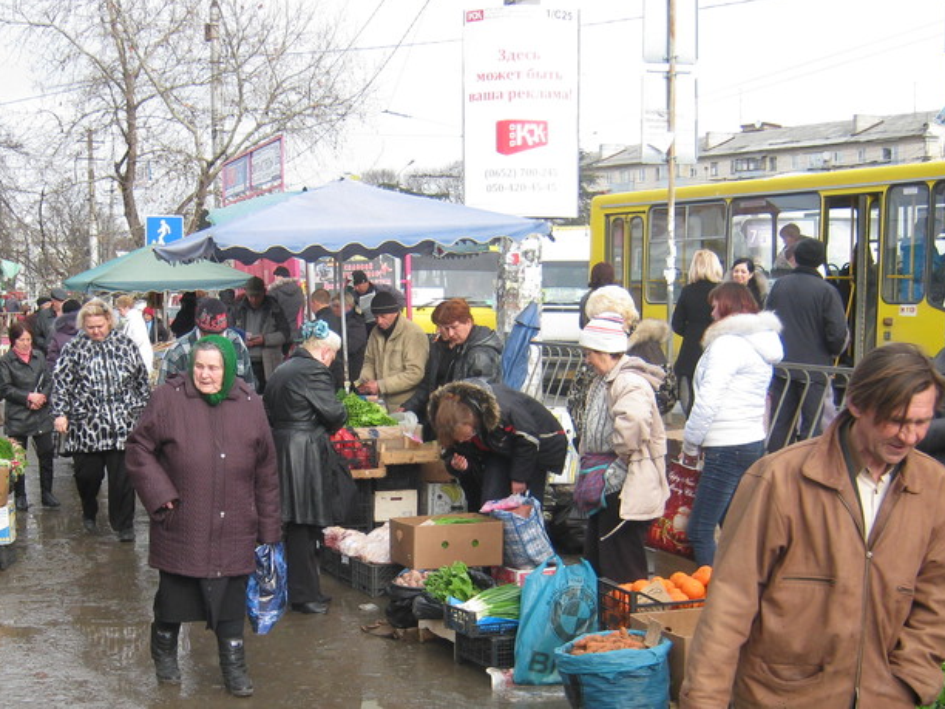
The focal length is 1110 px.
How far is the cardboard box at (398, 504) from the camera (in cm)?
842.2
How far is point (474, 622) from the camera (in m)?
5.793
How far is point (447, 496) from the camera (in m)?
8.391
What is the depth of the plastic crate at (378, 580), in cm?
732.0
